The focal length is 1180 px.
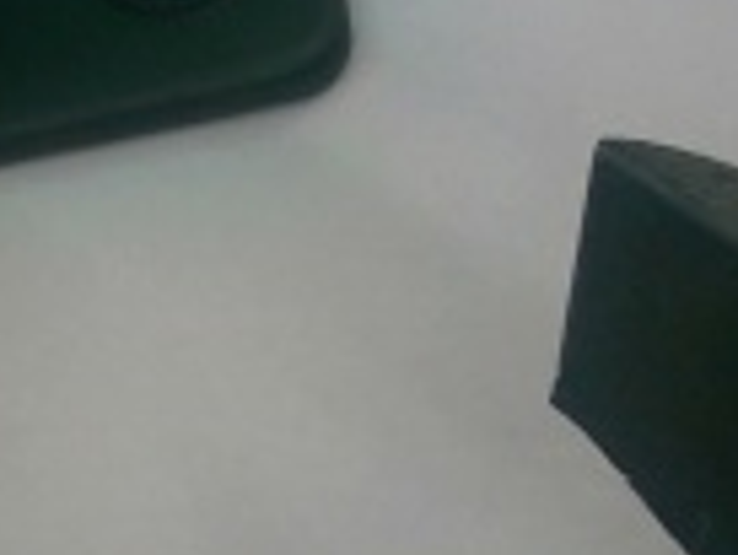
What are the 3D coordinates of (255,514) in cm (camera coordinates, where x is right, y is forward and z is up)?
(-2.0, 20.1, -4.0)

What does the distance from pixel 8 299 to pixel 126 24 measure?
0.213 ft

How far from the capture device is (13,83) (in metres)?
0.25

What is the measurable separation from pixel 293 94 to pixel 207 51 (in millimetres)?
20

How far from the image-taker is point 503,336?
0.21 m

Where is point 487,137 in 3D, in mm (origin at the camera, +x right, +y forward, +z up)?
(21, 230, 26)

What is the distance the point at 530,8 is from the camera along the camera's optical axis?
0.802 ft

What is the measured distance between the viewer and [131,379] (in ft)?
0.71

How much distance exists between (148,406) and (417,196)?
0.209 ft

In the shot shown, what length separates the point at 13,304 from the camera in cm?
23.0

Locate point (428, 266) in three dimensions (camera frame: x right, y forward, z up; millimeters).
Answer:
(9, 219, 2)

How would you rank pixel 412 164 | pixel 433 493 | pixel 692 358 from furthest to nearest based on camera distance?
pixel 412 164, pixel 433 493, pixel 692 358

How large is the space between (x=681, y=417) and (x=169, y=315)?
0.461 ft

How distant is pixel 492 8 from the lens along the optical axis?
0.805 feet

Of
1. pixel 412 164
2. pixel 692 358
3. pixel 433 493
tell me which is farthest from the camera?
pixel 412 164

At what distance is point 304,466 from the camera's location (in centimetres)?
20.4

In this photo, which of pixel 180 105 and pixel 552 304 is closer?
pixel 552 304

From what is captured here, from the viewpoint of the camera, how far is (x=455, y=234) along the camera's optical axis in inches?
8.70

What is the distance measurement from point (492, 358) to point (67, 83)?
106 millimetres

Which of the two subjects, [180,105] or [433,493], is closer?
[433,493]

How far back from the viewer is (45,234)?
0.24 meters

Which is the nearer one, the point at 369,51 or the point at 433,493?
the point at 433,493

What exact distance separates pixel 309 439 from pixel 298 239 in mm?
41
